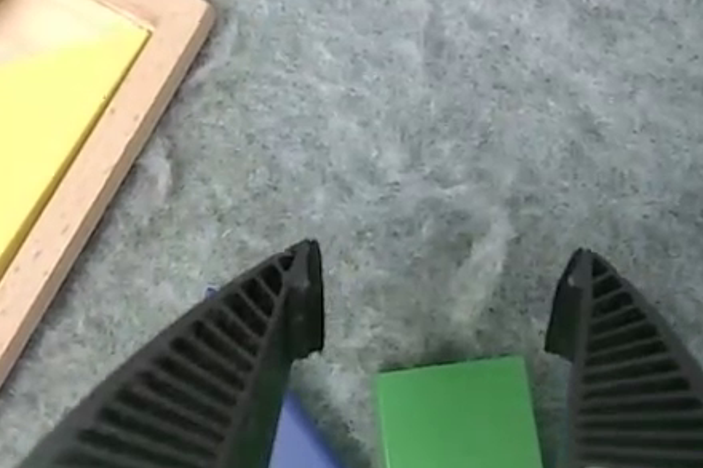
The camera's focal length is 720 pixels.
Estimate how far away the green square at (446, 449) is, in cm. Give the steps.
Real size ≈ 3.7 cm
Opposite edges: (383, 457), (538, 438)
Size in pixels = √((538 - 383)² + (457 - 438)²) = 156 px
Depth = focal length · real size / size in pixels = 720 · 3.7 / 156 = 17.1 cm
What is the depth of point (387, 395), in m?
0.174
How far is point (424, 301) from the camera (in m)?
0.187
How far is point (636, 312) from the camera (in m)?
0.112
